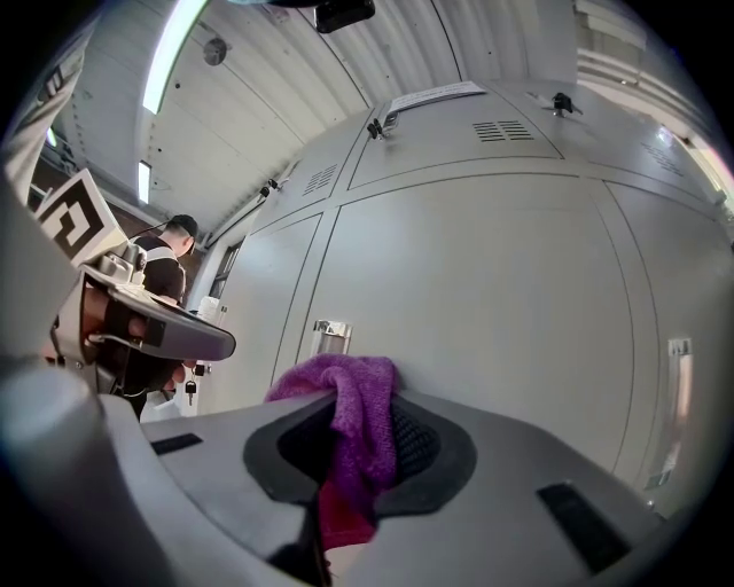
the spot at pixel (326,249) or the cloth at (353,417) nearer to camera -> The cloth at (353,417) sits closer.
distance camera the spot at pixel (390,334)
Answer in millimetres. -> 120 millimetres, roughly.
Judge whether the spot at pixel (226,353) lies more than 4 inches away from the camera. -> yes
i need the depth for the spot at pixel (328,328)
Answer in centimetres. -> It's about 14.9 centimetres away.
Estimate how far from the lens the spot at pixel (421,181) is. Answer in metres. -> 0.155 metres or so.
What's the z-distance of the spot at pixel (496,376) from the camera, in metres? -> 0.081 metres, roughly.
